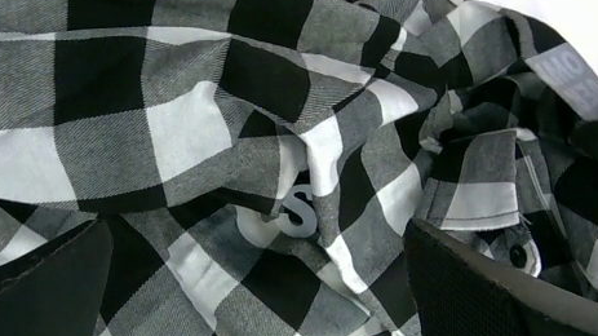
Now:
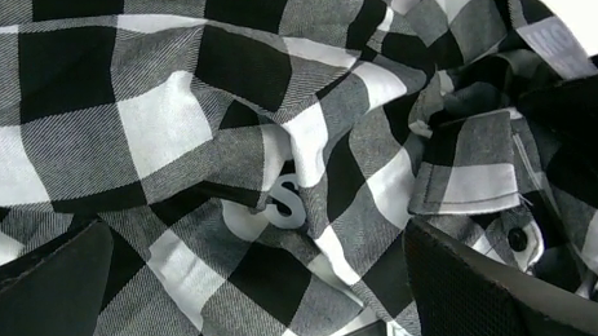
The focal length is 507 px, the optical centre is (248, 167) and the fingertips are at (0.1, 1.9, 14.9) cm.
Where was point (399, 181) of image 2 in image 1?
[407, 195]
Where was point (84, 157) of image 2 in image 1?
[111, 159]
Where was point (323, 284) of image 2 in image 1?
[332, 292]
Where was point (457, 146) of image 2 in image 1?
[464, 163]
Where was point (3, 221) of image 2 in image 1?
[29, 218]
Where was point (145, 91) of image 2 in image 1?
[172, 98]
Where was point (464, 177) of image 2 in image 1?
[468, 194]
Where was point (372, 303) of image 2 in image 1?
[378, 312]
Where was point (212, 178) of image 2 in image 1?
[229, 185]
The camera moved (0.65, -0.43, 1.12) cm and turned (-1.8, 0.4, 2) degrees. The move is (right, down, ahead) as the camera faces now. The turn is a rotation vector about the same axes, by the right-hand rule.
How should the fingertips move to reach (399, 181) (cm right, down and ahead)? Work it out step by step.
In image 1: (407, 195)
Lens distortion: small
Corrected for the turn = (407, 195) rotated by (1.8, -0.4, -2) degrees = (404, 174)
Shift in y = 174 - 181 = -7 px, too small to triangulate
Estimated depth ~ 28.7 cm
Right of the camera = (x - centre x) * depth / focal length = (399 - 248) * 28.7 / 507 = 8.5 cm
Down from the camera = (y - centre y) * depth / focal length = (181 - 167) * 28.7 / 507 = 0.8 cm
Offset = (right, down, depth) - fingertips = (8.5, 0.8, 28.7) - (0.1, 1.9, 14.9) = (8.4, -1.1, 13.8) cm
Between the fingers? no
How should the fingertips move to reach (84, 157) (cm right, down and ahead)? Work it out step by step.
In image 1: (111, 159)
Lens distortion: small
Corrected for the turn = (111, 159) rotated by (1.8, -0.4, -2) degrees = (107, 148)
Shift in x = 107 - 84 = 23 px
Pixels from centre = 107 - 248 = -141 px
Depth = (focal length * move right - pixels from centre * move ahead) / shift = (507 * 0.65 - (-141) * 1.12) / 23 = (329.55 - (-157.92)) / 23 = 487.47 / 23 = 21.2 cm
Right of the camera = (x - centre x) * depth / focal length = (84 - 248) * 21.2 / 507 = -6.9 cm
Down from the camera = (y - centre y) * depth / focal length = (157 - 167) * 21.2 / 507 = -0.4 cm
Offset = (right, down, depth) - fingertips = (-6.9, -0.4, 21.2) - (0.1, 1.9, 14.9) = (-7.0, -2.3, 6.3) cm
Between the fingers? no
